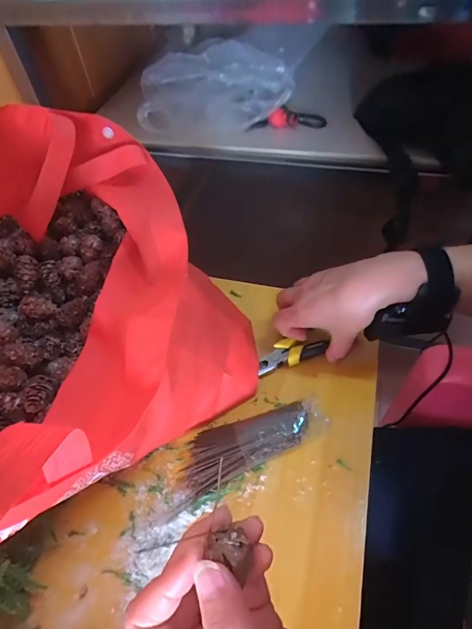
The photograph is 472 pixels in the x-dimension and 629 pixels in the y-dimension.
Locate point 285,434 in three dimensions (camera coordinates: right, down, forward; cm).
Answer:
(4.5, 10.9, 36.3)

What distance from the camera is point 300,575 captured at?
1.032ft

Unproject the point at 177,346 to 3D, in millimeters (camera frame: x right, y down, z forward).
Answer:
(-50, 27, 339)

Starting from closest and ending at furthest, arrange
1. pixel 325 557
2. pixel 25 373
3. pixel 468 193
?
1. pixel 325 557
2. pixel 25 373
3. pixel 468 193

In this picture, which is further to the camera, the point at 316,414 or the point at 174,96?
the point at 174,96

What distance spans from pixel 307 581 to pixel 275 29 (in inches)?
26.43

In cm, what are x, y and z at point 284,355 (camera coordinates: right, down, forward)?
(5.2, 4.4, 42.7)

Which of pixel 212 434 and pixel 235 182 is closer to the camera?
pixel 212 434

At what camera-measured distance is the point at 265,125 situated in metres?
0.659

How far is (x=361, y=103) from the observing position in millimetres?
703

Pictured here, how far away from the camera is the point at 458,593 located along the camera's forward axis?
0.323 meters

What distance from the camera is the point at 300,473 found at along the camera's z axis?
1.180 feet

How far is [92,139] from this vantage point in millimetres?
438

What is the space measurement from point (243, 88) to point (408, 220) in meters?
0.336

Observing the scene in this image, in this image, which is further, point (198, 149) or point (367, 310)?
point (198, 149)

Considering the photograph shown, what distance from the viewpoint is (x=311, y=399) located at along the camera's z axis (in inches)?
15.72

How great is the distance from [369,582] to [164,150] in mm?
644

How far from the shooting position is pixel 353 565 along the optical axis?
31.8cm

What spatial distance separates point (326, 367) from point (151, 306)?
21.7cm

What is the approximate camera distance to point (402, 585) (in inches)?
13.24

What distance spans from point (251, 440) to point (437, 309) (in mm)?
205

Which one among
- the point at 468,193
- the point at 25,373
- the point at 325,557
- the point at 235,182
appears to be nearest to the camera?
the point at 325,557

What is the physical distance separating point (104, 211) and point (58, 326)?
0.133 m
